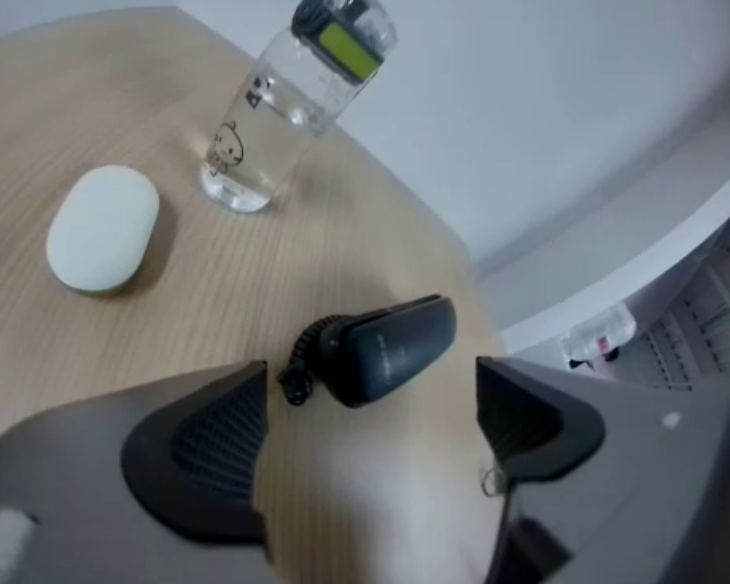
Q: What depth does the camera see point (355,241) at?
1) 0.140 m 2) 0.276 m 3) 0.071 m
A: 2
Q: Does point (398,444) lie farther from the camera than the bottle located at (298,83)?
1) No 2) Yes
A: 2
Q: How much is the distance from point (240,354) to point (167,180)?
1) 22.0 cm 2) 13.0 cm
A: 2
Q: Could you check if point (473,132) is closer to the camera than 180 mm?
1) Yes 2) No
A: 2
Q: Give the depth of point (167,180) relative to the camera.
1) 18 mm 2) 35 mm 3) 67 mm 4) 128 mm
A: 4
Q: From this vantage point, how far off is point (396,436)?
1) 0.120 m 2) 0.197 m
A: 2
